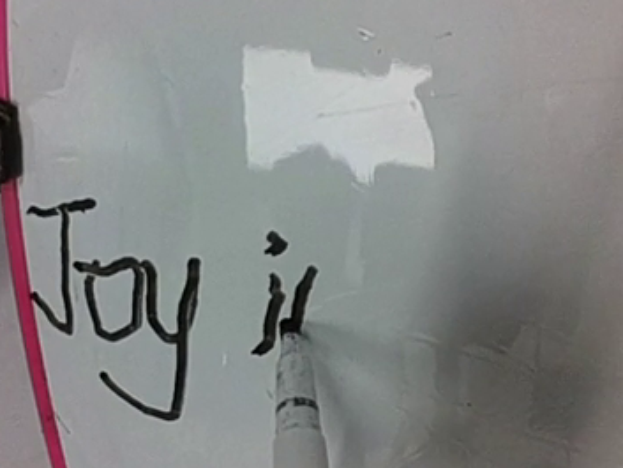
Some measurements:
Prompt: From the camera, how far is point (350, 452)? Reply in plain English.
Response: Looks like 0.148 m.

Prompt: From the camera, how far is point (39, 50)? Reply in plain English.
Response: Looks like 0.135 m.

Prompt: From the camera, how far is point (498, 53)? Reply in plain English.
Response: Looks like 0.111 m.

Prompt: From the camera, how far is point (7, 458)? Reply in plain English.
Response: Looks like 0.314 m.

